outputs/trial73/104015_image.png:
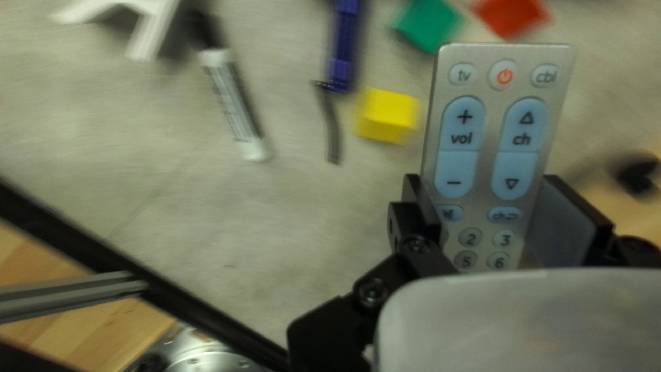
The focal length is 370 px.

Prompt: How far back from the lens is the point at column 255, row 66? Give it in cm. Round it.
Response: 29

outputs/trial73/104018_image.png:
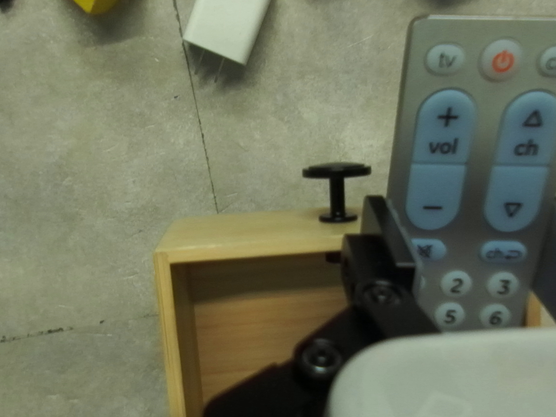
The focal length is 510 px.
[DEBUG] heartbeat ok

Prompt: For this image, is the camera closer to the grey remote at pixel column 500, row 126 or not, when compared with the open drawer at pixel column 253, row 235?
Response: Yep

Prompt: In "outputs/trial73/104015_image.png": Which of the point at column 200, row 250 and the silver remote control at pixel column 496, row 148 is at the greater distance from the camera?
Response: point at column 200, row 250

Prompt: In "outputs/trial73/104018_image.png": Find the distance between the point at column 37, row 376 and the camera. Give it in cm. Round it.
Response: 36

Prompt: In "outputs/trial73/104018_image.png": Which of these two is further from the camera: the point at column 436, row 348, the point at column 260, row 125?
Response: point at column 260, row 125

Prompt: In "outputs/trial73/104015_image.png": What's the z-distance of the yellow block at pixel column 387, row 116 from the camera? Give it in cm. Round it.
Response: 29

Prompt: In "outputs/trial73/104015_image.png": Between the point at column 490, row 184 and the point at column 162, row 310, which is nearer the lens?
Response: point at column 490, row 184

